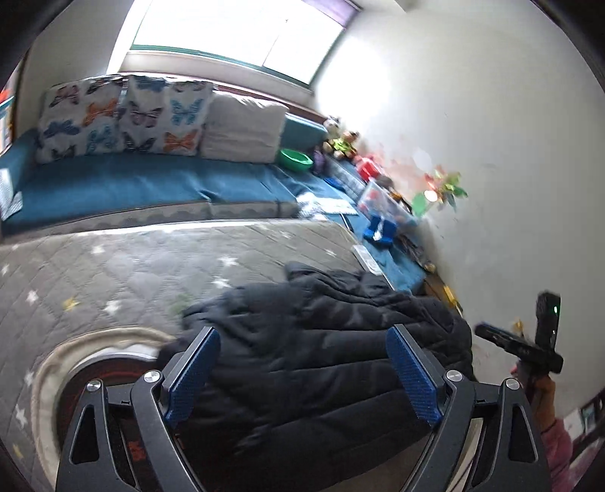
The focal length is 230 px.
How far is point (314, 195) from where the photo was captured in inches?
61.06

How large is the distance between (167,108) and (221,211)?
0.733m

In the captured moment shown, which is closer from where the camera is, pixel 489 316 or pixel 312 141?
pixel 489 316

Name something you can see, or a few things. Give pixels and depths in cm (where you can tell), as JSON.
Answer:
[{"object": "black puffy jacket", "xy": [321, 340]}, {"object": "grey star-patterned mat", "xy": [113, 273], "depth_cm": 28.3}]

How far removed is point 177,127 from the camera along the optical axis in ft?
3.412

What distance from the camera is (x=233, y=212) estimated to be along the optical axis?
41.85 inches

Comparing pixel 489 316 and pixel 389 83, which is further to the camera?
pixel 389 83

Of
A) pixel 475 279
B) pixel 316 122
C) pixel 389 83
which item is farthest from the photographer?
pixel 316 122

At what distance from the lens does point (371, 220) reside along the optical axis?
1393mm

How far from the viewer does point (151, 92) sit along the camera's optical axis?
2.674 feet

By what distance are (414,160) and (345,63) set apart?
131.5 centimetres

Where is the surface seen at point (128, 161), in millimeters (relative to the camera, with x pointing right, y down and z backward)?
(-973, -554, -944)

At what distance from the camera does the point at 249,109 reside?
1.245 m

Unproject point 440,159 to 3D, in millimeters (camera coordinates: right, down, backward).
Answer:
(904, -657, -1227)

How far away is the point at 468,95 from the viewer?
92.9 cm

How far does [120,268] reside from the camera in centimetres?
29.7

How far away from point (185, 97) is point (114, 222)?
83.0 cm

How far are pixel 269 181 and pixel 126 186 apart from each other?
2.885 feet
